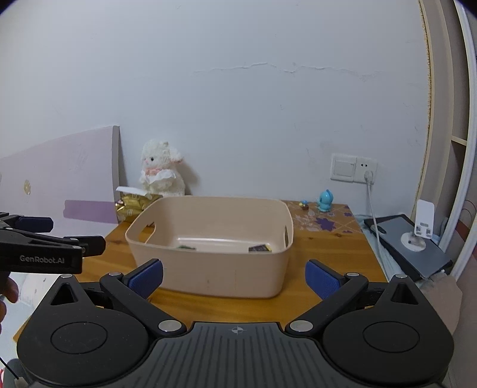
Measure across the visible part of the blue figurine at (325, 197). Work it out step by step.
Physical span ≈ 7.6 cm
Endpoints: (322, 212), (327, 189)
Span in the image = √((327 − 322)² + (212 − 189)²) = 24 px
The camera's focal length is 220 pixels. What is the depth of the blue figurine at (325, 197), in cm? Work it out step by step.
Distance = focal length × physical span ÷ span in the image = 220 × 7.6 ÷ 24 = 69.7 cm
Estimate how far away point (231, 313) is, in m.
0.360
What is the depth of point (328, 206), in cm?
68.6
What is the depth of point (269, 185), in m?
0.774
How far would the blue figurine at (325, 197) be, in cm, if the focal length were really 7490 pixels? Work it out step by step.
Distance = focal length × physical span ÷ span in the image = 7490 × 7.6 ÷ 24 = 2371.8 cm
